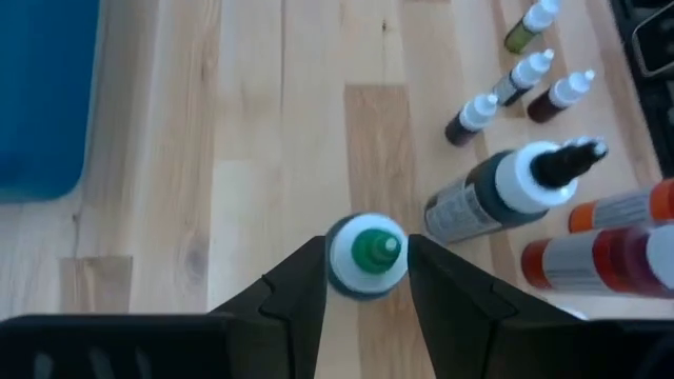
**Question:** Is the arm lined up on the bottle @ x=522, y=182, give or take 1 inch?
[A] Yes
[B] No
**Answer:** B

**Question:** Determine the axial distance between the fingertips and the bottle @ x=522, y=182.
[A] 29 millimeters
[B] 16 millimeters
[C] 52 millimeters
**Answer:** A

